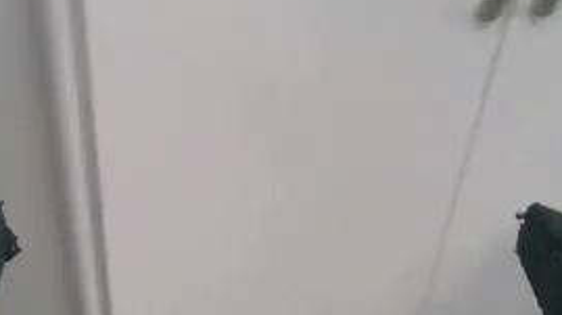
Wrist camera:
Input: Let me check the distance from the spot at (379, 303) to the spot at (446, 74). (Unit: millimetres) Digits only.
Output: 173
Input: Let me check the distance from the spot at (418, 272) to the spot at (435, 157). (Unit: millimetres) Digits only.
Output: 94
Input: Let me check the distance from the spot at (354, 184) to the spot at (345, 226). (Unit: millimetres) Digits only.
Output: 31
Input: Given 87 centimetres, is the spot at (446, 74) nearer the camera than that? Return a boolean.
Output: True
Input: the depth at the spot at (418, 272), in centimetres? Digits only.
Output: 49.6
